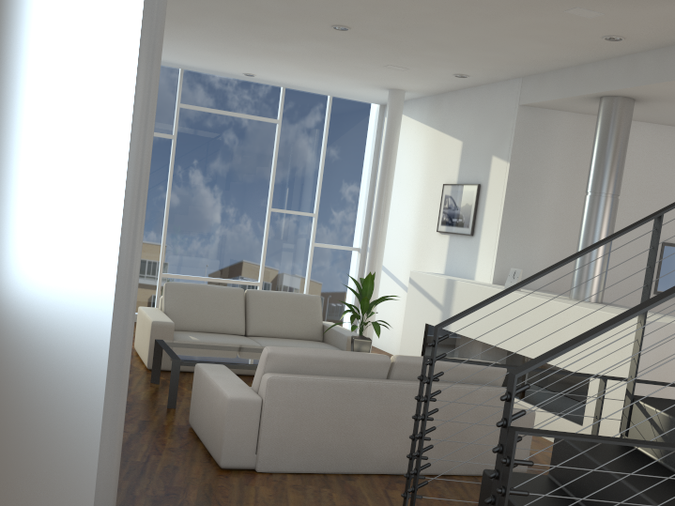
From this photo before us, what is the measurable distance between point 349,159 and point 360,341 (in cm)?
361

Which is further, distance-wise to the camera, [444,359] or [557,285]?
[557,285]

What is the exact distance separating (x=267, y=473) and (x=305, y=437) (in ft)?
0.77

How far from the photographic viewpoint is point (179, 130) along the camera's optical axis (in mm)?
7903

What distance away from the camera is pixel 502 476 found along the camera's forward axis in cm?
205

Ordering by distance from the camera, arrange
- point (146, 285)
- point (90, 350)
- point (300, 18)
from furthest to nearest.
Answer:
point (146, 285) → point (300, 18) → point (90, 350)

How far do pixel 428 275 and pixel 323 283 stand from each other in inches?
80.5

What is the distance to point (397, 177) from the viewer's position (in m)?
8.14

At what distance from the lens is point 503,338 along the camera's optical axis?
18.6ft

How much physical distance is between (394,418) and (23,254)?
3.25 m

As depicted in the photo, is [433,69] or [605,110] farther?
[433,69]

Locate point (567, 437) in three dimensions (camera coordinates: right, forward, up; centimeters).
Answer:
(56, 202, -45)

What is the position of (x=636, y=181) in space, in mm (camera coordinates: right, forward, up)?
(2278, 6501, 539)

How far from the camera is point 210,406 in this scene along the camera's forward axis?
3.88m

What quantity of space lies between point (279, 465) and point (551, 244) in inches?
138

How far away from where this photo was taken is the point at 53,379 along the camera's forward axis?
0.81 m

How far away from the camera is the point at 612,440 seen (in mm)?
2038

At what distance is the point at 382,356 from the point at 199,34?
10.9 ft

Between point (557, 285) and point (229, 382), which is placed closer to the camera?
point (229, 382)

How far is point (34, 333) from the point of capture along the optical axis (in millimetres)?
802

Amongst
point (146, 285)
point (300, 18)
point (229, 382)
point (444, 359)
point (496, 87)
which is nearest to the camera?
point (444, 359)

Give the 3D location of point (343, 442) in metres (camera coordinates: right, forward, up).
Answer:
(0.03, 3.81, -0.88)

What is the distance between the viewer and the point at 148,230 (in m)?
7.86
